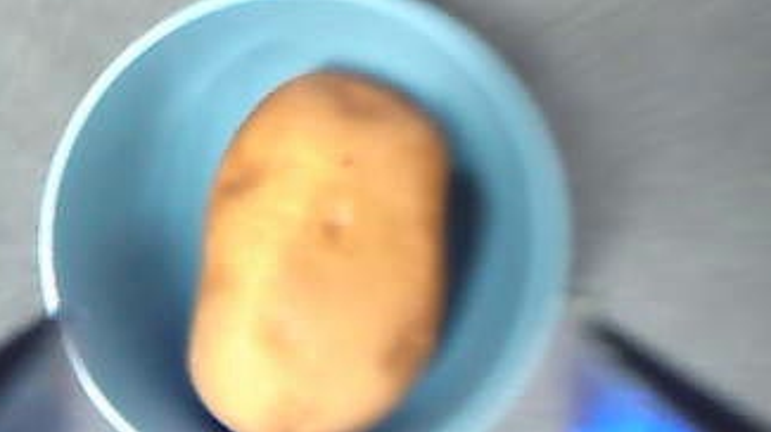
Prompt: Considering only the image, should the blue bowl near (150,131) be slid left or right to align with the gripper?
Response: right

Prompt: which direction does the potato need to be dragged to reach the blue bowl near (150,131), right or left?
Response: left

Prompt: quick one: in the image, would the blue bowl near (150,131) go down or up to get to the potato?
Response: down

